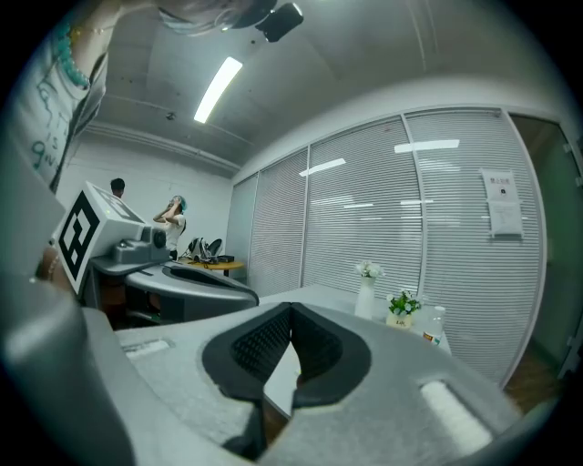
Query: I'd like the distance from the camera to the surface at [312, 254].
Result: about 1.44 metres
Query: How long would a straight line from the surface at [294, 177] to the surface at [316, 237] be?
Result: about 0.89 metres
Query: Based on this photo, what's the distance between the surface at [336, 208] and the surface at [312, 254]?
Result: about 0.53 metres
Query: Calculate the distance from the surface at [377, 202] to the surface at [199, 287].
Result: about 1.29 metres
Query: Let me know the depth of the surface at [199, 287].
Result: about 0.09 metres
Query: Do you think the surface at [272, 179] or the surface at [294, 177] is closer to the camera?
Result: the surface at [294, 177]
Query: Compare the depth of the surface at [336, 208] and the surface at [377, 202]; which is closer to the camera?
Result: the surface at [377, 202]
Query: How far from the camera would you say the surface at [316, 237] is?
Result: about 1.44 metres
